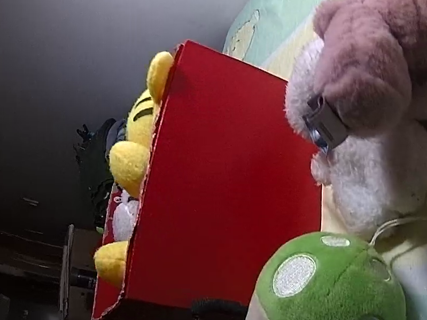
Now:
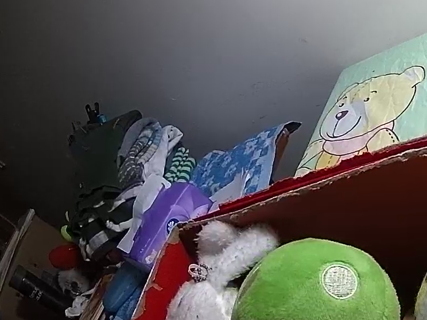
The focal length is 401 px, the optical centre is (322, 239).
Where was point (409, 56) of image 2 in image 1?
[256, 2]
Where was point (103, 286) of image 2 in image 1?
hidden
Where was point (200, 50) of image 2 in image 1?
[131, 58]
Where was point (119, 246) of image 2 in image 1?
hidden
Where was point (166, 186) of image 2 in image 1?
hidden
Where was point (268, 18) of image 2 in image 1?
[160, 18]
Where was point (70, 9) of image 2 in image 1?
[29, 72]
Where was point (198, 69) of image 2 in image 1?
[137, 71]
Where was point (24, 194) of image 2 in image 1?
[63, 218]
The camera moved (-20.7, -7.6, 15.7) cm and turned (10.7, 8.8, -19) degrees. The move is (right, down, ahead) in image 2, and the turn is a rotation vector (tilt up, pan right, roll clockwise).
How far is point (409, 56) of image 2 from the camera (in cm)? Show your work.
Same point in image 1: (256, 2)
Lens distortion: too large to triangulate
Estimated depth ≈ 49.4 cm
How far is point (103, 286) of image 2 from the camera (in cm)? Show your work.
Same point in image 1: hidden, so can't triangulate
Estimated depth ≈ 73.2 cm
